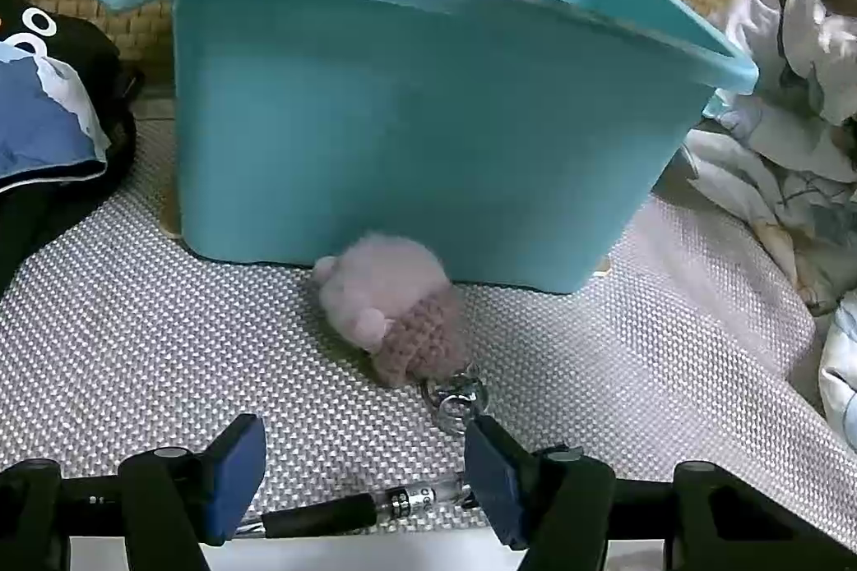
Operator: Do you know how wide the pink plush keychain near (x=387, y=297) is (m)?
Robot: 0.046 meters
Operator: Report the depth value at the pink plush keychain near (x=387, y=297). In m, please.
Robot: 0.229 meters
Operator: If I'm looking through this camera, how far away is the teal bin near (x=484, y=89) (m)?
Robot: 0.221 meters
